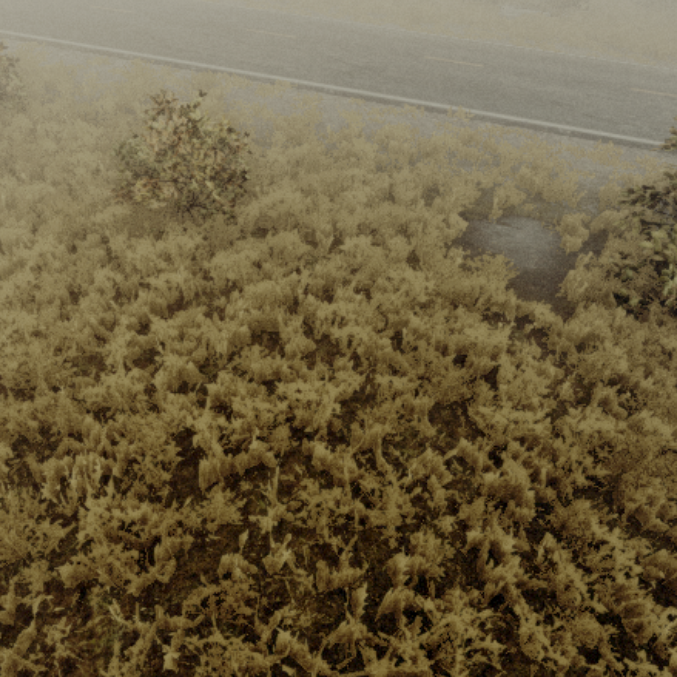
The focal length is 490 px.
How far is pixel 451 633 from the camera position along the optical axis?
4.14 metres

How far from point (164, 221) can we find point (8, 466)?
4.01 meters

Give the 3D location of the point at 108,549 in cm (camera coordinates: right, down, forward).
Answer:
(-184, 165, 395)

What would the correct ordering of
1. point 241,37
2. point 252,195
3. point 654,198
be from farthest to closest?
point 241,37 → point 252,195 → point 654,198

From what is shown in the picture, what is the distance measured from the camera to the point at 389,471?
5279mm

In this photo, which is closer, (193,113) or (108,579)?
(108,579)

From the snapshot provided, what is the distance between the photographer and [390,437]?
547cm

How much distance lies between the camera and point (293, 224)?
25.4 feet

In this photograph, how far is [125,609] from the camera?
419cm

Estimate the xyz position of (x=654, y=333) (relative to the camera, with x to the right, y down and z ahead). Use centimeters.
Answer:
(412, -12, 709)

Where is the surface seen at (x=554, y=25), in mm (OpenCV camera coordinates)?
(8567, -12577, 19440)

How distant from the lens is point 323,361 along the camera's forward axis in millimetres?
6331

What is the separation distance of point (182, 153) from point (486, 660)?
6598 millimetres

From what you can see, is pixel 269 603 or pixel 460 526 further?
pixel 460 526

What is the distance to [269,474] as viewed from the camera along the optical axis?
15.6 feet

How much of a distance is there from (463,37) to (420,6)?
102 inches

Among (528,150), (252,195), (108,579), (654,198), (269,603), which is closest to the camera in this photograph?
(108,579)

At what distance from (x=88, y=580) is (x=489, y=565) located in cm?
344

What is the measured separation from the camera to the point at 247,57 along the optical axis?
516 inches

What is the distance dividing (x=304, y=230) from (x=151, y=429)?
412cm

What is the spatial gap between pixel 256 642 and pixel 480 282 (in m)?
5.01

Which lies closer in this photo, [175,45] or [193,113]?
[193,113]

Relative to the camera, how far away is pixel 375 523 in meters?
4.80
